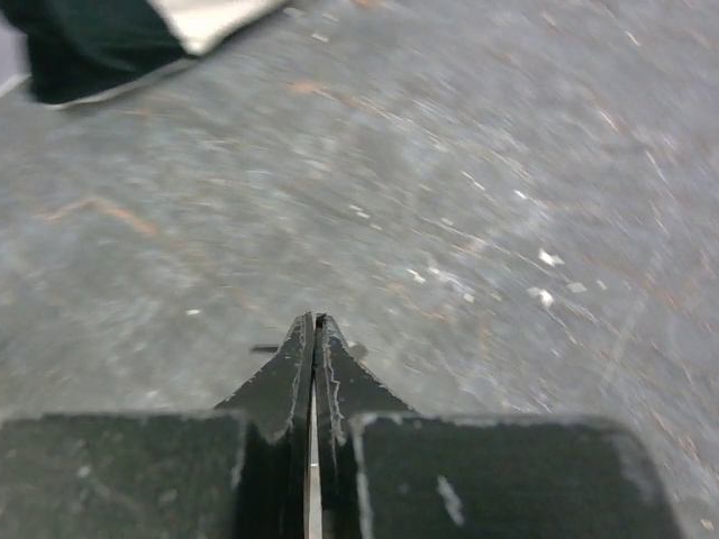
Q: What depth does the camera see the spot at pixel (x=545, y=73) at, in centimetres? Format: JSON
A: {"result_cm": 35.0}
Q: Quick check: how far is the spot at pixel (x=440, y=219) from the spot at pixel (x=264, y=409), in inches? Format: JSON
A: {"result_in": 10.0}
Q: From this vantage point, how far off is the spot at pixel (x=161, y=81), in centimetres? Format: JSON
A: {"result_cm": 42.7}
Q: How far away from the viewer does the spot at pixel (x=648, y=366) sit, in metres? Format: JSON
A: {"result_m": 0.259}
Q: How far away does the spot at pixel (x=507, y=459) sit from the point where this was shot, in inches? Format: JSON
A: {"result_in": 1.3}
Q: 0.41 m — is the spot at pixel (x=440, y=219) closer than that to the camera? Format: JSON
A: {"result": true}
